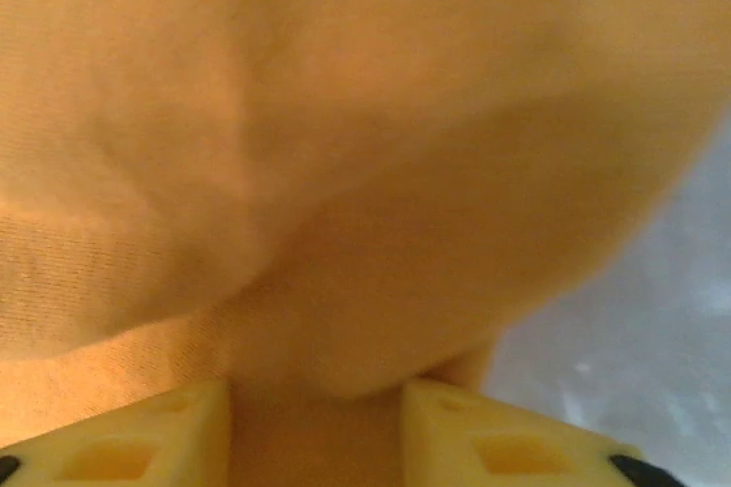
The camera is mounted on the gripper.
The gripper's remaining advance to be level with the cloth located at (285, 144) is 1.4 cm.
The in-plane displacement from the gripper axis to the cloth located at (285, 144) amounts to 0.5 cm to the left and 4.5 cm up.
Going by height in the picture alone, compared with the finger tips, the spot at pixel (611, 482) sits lower.
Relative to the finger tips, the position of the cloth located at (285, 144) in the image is higher.
